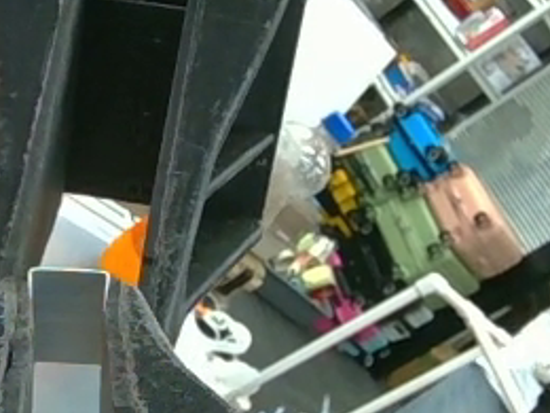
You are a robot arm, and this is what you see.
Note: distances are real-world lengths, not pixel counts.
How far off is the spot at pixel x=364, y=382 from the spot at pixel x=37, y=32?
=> 379 cm.
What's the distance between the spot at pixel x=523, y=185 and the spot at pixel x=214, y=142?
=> 447 cm.
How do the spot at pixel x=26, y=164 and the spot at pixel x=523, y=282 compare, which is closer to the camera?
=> The spot at pixel x=26, y=164.
